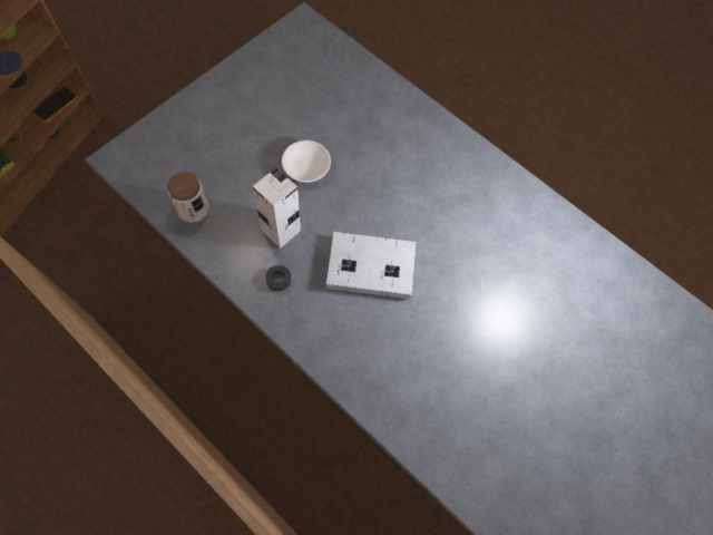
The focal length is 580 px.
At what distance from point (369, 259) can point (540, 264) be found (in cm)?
44.4

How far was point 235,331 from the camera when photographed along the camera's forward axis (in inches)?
82.33

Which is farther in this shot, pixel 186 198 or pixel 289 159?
pixel 289 159

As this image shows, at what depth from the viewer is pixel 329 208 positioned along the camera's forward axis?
1511 millimetres

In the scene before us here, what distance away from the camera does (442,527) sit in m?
1.872

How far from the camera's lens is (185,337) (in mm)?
2073

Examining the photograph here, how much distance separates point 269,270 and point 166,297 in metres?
0.870

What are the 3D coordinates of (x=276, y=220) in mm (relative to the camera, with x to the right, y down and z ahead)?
(-182, -108, 1322)

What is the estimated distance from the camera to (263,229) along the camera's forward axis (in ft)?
4.758

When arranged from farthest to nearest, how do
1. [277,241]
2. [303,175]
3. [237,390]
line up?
[237,390]
[303,175]
[277,241]

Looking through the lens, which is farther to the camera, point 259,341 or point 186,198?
point 259,341

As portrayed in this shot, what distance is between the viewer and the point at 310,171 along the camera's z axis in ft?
5.082

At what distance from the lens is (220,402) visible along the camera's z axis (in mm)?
1989

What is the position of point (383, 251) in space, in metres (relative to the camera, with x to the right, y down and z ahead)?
(0.068, -0.040, 1.438)

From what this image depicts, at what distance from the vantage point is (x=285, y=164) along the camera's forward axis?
1533 mm

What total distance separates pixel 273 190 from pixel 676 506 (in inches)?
44.23

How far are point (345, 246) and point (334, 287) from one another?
0.106 meters
